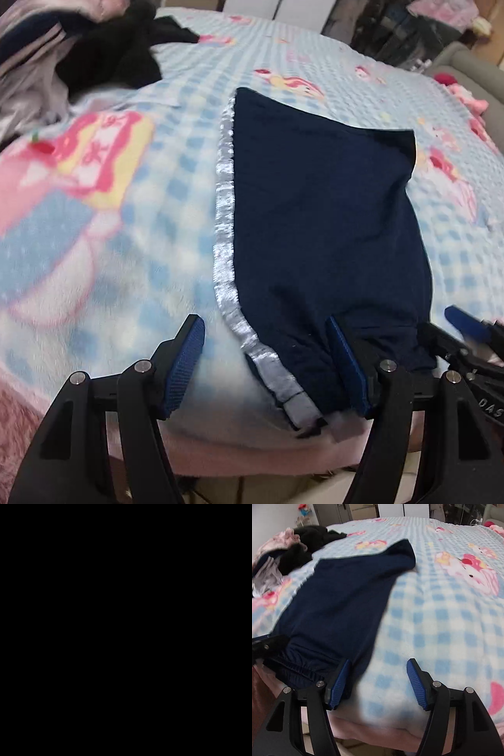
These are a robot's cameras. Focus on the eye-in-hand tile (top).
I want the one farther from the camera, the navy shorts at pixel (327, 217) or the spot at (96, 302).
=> the navy shorts at pixel (327, 217)
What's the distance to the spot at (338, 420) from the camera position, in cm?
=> 9.4 cm, roughly.
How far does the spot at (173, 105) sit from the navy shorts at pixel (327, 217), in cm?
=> They're about 17.5 cm apart.
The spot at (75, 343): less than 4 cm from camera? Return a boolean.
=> False
